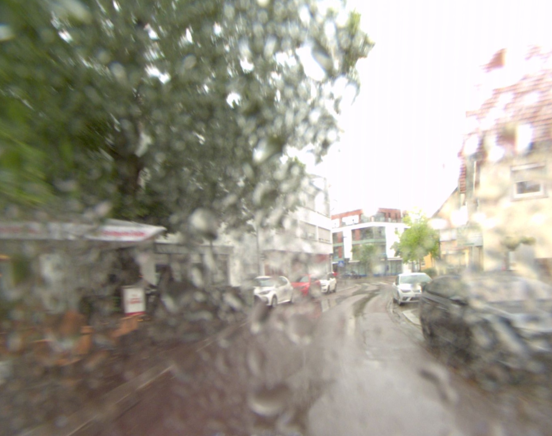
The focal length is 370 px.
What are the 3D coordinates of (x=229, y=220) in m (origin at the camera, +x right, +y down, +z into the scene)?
(-1.62, 0.13, 12.91)

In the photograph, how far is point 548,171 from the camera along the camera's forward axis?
14396 mm

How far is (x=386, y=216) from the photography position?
228 ft

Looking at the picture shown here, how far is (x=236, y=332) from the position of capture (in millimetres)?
10221

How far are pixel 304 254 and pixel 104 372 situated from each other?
92.6 ft

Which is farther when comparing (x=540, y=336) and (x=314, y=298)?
(x=314, y=298)

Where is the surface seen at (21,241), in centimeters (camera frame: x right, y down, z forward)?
(-392, 37, 566)

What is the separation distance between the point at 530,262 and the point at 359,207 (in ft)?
198

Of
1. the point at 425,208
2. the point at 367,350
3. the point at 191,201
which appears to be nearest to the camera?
the point at 367,350

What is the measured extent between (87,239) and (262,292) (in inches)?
414

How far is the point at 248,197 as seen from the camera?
13073mm

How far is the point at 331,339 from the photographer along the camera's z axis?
28.3 ft

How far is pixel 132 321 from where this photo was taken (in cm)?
852

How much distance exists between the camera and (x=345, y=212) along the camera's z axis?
76.0m

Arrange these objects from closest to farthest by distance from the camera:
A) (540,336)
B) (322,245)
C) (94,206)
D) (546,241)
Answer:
(540,336) < (94,206) < (546,241) < (322,245)

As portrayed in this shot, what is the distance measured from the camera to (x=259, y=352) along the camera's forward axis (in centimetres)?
764

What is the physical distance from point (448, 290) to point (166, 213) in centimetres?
768

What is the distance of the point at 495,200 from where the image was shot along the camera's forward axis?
1500 centimetres

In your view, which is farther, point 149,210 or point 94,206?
point 149,210

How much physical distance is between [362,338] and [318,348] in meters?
1.48

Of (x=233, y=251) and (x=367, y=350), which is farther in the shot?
(x=233, y=251)

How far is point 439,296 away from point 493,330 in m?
2.72

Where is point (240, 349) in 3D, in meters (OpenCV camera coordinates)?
(-0.81, 2.96, 7.98)
